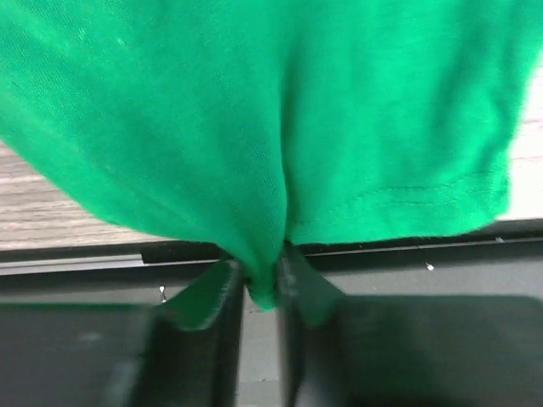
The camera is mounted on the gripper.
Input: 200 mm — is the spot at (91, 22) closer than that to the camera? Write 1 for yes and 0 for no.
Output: 1
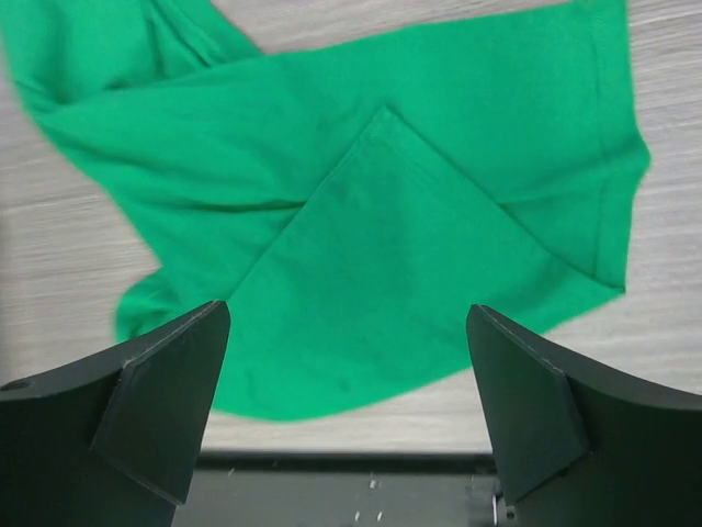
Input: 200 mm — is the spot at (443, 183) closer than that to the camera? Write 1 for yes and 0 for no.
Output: 0
